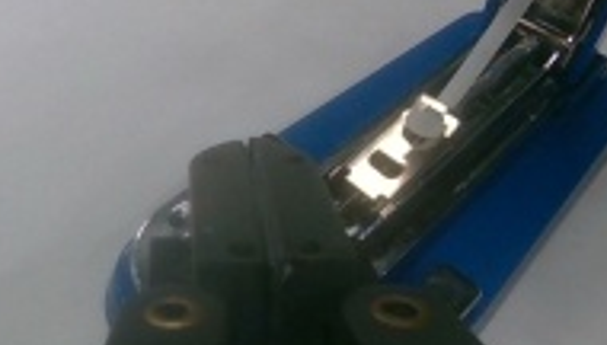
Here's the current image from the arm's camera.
Question: Which lies at the greater depth: the metal staple channel at x=461, y=113 or the spot at x=480, y=4?
Answer: the spot at x=480, y=4

Question: What distance separates the spot at x=244, y=122 from the camera?
Answer: 17.0 cm

Question: I need the actual distance from the spot at x=554, y=161 to the metal staple channel at x=461, y=113, not the on-screen one.
Answer: 3.5 cm

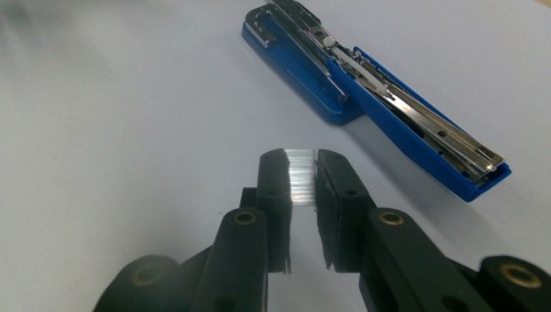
Question: Which lies at the greater depth: the spot at x=78, y=263 or the spot at x=530, y=25?
Answer: the spot at x=530, y=25

Question: What distance separates the stapler at x=363, y=83 from the camera?
Answer: 16.7 cm

Question: I need the actual distance from the spot at x=81, y=239 to the stapler at x=363, y=83, not the on-screen one.
Answer: 18.3 cm

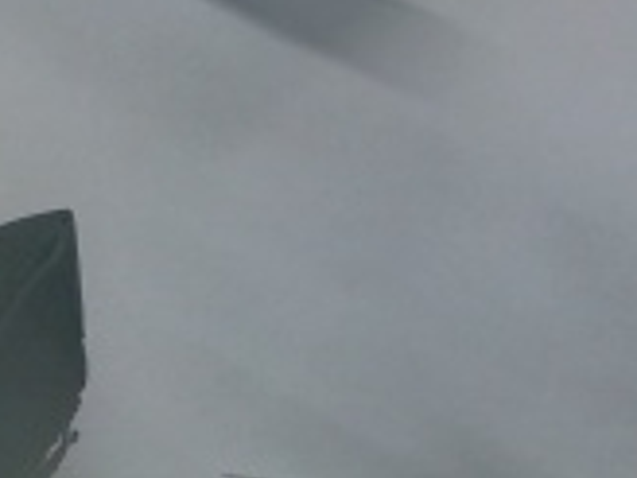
Question: Which lies at the greater depth: the spot at x=596, y=60 or the spot at x=557, y=316?
Answer: the spot at x=596, y=60

Question: What distance separates the spot at x=370, y=386 from the camera?
Answer: 14.4 cm

Question: I need the actual distance from the spot at x=596, y=60 to the spot at x=370, y=386, not the on-screen one.
Answer: 9.7 cm

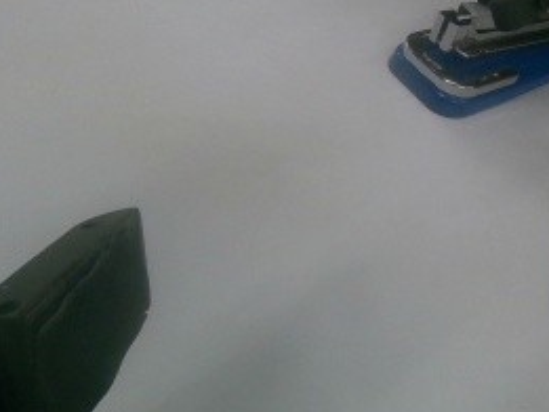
Question: Which lies at the greater depth: the spot at x=484, y=276 or the stapler at x=491, y=62?
Answer: the stapler at x=491, y=62

Question: What distance separates the spot at x=545, y=167 from the camera?
Answer: 21.2 cm

Question: I need the actual distance from the stapler at x=491, y=62 to the spot at x=354, y=379, not the on-screen one.
Answer: 18.3 cm

